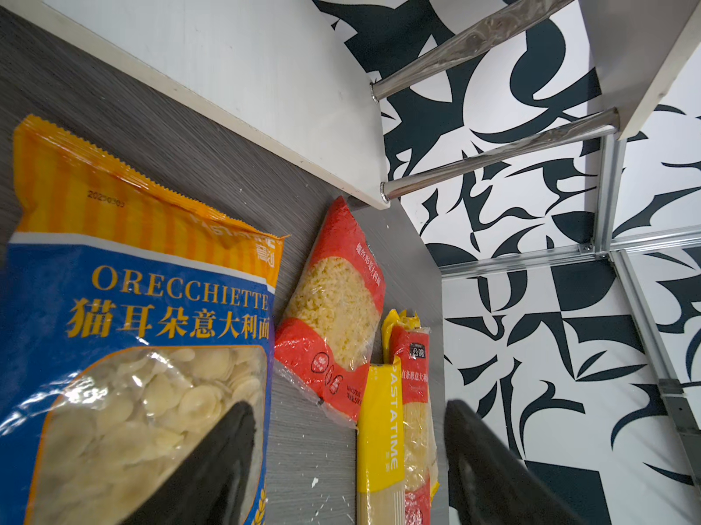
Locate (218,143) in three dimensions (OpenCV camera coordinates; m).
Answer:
(-0.124, -0.105, 0.270)

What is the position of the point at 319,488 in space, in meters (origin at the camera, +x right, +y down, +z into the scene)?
(-0.034, 0.230, 0.326)

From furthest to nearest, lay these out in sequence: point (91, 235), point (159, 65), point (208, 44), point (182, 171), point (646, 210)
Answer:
point (646, 210)
point (182, 171)
point (208, 44)
point (159, 65)
point (91, 235)

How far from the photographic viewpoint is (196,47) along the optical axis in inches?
7.29

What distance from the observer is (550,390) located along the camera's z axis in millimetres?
742

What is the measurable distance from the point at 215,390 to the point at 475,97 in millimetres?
587

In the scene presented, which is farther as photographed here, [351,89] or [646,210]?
[646,210]

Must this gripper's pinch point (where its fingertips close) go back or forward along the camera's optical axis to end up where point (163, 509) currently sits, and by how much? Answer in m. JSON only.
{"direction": "back", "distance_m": 0.040}

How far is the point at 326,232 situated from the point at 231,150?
13.8 cm

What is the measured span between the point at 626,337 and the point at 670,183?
0.33 m

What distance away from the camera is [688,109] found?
0.50 meters

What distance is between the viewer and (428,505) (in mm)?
462

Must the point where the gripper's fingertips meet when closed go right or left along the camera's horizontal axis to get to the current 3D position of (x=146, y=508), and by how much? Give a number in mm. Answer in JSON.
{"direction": "left", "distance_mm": 37}

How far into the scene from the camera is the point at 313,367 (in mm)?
303

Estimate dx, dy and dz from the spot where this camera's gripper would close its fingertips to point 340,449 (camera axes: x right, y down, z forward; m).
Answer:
(-0.011, 0.168, 0.273)

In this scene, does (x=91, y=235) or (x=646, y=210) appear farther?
(x=646, y=210)

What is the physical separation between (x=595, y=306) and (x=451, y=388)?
41.9 cm

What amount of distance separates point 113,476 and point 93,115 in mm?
197

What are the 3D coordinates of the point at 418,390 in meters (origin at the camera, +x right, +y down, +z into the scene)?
(0.110, 0.194, 0.488)

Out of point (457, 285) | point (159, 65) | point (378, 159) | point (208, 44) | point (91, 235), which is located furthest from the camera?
point (457, 285)

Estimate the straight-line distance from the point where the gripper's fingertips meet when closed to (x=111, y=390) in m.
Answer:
0.12

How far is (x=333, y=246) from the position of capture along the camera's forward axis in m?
0.35

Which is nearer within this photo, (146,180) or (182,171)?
(146,180)

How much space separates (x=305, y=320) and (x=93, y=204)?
192mm

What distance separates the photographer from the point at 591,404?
0.69 metres

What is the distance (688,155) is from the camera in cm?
56.9

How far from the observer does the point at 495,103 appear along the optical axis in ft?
1.76
